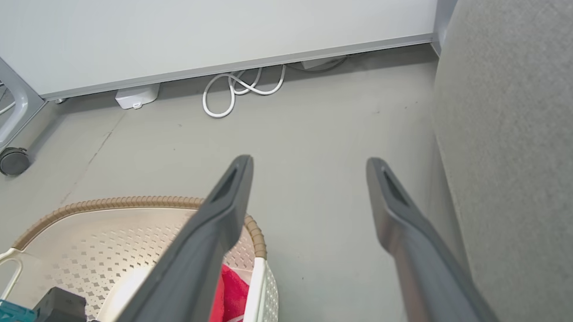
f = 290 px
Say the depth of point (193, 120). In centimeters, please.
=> Point (193, 120) sits about 65.8 cm away.
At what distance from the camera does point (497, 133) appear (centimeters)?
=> Looks like 17.8 cm.
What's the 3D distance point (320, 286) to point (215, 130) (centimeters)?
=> My estimate is 38.4 cm.
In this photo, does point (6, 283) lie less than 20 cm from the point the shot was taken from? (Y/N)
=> N
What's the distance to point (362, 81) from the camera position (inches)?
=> It's roughly 24.1 in from the lens.
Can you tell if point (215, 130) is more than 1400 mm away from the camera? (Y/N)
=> N
